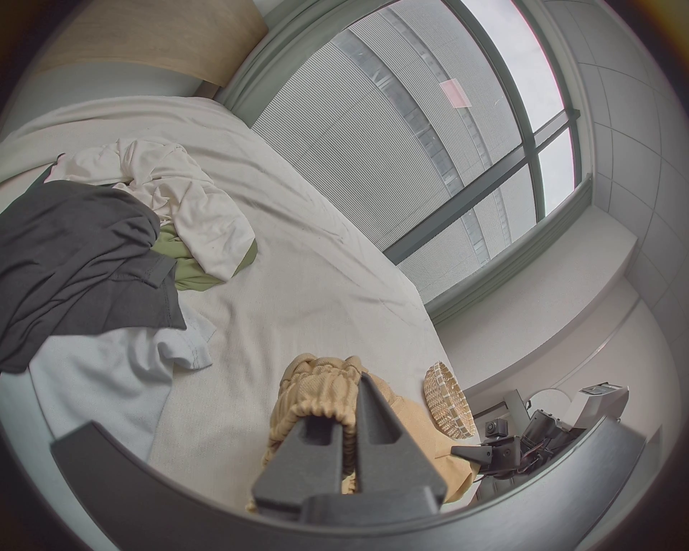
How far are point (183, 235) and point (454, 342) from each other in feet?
7.163

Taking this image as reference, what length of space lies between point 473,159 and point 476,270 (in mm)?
1017

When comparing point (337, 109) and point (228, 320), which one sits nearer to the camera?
point (228, 320)

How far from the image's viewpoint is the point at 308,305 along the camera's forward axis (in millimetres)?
363

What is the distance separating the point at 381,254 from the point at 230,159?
107.2cm

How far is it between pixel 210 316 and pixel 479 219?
1801mm

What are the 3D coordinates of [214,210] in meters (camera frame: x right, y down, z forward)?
(-0.205, -0.104, 0.249)

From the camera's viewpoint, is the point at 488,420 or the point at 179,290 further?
the point at 488,420

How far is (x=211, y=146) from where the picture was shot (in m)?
0.389

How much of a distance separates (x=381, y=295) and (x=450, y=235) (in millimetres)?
1060

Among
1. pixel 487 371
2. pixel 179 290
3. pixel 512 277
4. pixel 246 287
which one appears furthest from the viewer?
pixel 512 277

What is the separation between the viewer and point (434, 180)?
1.183m

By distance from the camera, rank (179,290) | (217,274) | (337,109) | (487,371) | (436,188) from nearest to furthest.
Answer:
(179,290)
(217,274)
(337,109)
(436,188)
(487,371)

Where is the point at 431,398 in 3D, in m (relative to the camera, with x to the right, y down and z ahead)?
(0.254, 0.357, 0.448)

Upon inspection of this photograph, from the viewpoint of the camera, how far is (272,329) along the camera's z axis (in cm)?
26.4

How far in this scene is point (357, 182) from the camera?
3.761 ft

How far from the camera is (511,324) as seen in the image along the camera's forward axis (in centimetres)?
139.9

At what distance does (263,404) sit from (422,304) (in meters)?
1.421

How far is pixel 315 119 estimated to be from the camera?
2.857 feet

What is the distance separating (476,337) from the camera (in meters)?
1.587

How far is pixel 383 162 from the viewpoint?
1.081 meters

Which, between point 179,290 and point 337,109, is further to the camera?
point 337,109

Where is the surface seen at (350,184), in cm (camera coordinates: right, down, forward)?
(4.4, -59.9, 115.1)
